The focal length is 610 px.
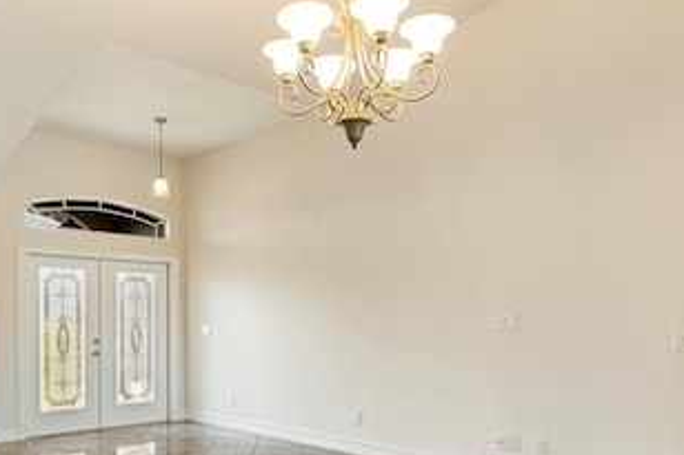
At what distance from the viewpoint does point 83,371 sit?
6.86 meters

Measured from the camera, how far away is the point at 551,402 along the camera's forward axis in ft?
15.5

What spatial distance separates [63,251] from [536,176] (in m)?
5.06

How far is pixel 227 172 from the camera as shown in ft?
24.8

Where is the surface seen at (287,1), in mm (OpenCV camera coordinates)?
(-410, -1511, 4420)

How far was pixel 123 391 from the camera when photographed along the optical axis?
720 centimetres

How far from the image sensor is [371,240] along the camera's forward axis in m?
5.94

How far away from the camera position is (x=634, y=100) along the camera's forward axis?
4627mm

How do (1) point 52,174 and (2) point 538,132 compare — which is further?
(1) point 52,174

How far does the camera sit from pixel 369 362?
19.0 ft

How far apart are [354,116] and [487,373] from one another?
302 cm

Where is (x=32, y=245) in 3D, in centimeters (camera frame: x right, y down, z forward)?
(-351, 20, 653)

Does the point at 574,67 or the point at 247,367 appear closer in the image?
the point at 574,67

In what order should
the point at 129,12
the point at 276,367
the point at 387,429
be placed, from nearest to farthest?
the point at 129,12, the point at 387,429, the point at 276,367

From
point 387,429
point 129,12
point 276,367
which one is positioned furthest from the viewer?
point 276,367

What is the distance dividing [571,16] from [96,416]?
623 centimetres

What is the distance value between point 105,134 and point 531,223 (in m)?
4.71

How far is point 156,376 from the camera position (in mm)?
7530

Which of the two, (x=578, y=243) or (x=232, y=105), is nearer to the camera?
(x=578, y=243)

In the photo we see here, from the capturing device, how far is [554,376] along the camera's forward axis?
15.5 ft

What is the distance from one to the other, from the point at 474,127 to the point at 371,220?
4.07 ft

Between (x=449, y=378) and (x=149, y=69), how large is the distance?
367 centimetres

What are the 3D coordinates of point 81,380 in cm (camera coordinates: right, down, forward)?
(-315, 184, 682)
